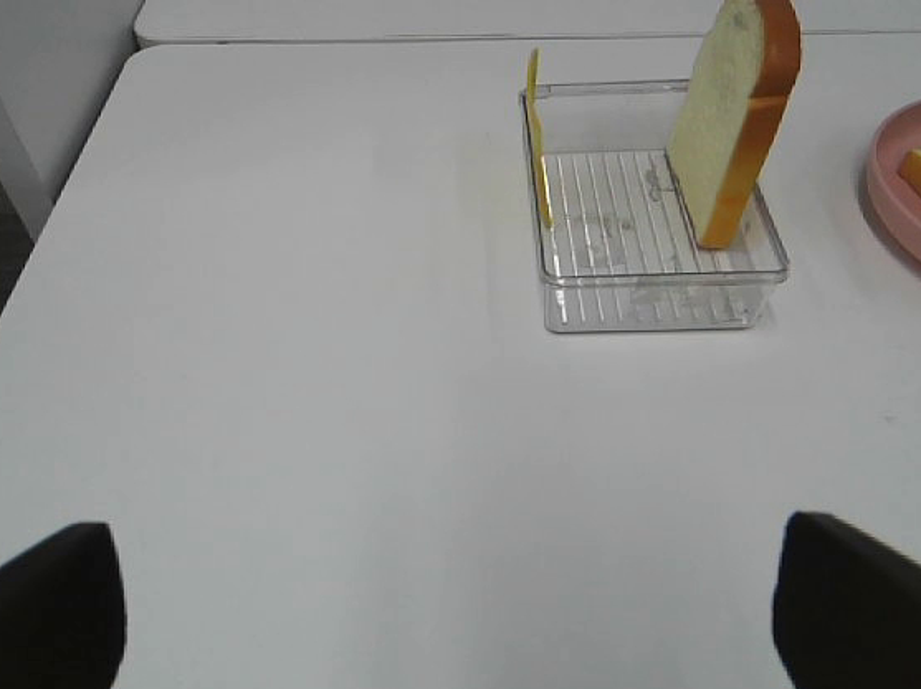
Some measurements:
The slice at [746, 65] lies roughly 414 millimetres from the fingertips.
